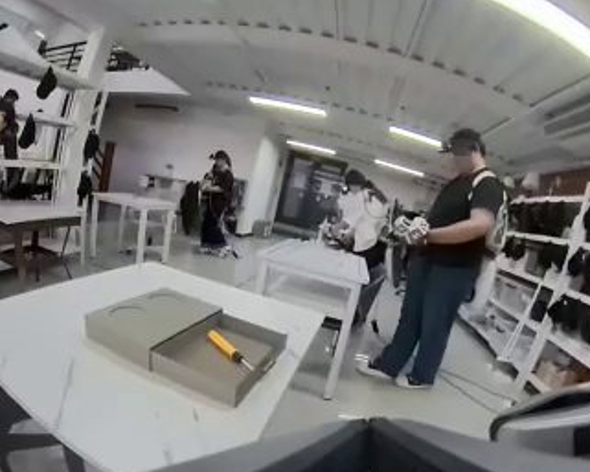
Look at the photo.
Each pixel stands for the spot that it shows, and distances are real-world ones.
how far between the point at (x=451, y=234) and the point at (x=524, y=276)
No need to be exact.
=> 1.99 m
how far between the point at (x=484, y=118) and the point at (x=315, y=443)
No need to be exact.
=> 4.48 m
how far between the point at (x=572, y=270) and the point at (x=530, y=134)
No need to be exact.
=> 2.28 m
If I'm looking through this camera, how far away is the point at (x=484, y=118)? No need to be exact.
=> 3.27 m
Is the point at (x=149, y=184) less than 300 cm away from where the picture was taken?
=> No
